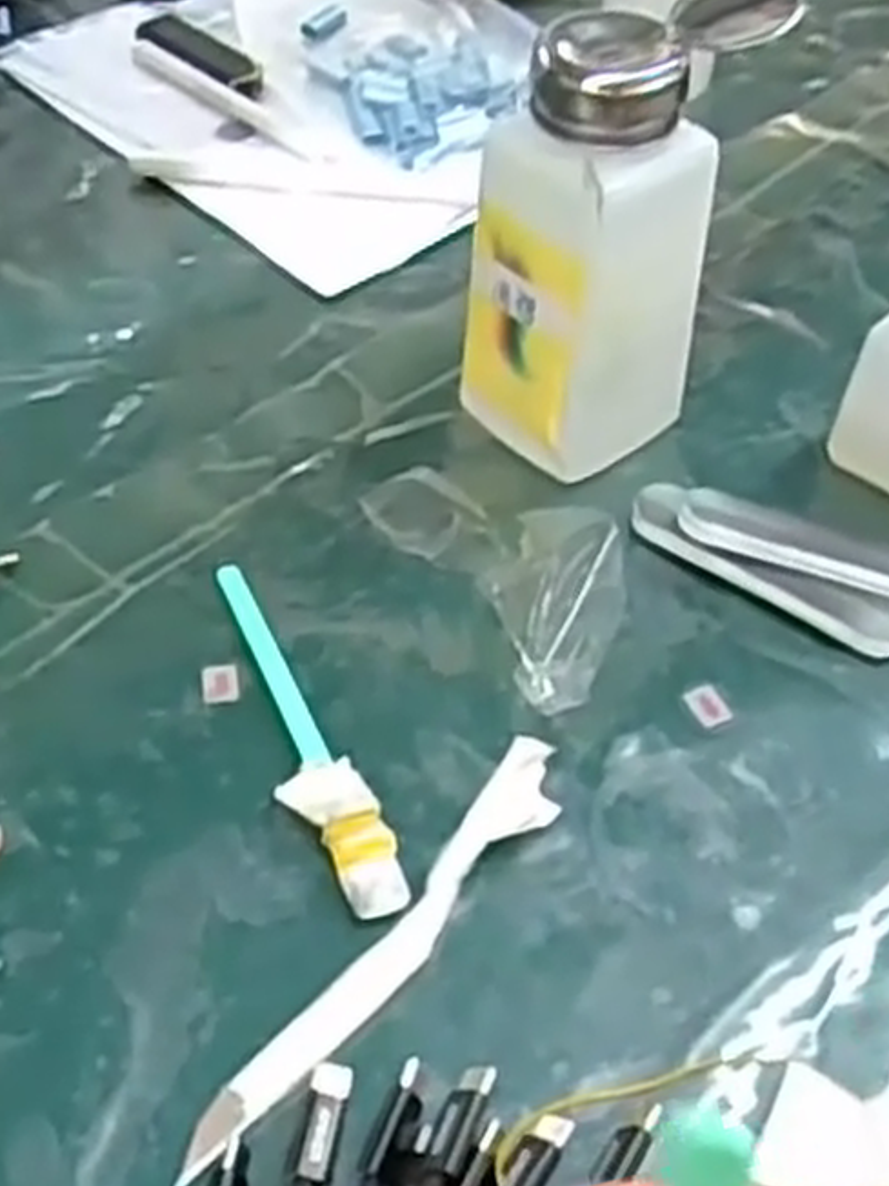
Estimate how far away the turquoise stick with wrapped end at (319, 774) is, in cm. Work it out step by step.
Edges: (216, 579), (409, 904)
Actual span ≈ 9.7 cm
Span in the image = √((409 − 216)² + (904 − 579)²) = 378 px
Focal length ≈ 1450 px
Depth = focal length × actual span ÷ span in the image = 1450 × 9.7 ÷ 378 = 37.2 cm
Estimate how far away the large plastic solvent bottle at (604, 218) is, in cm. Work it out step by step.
Edges: (619, 10), (560, 481)
Actual span ≈ 13.5 cm
Span in the image = √((619 − 560)² + (481 − 10)²) = 475 px
Depth = focal length × actual span ÷ span in the image = 1450 × 13.5 ÷ 475 = 41.2 cm
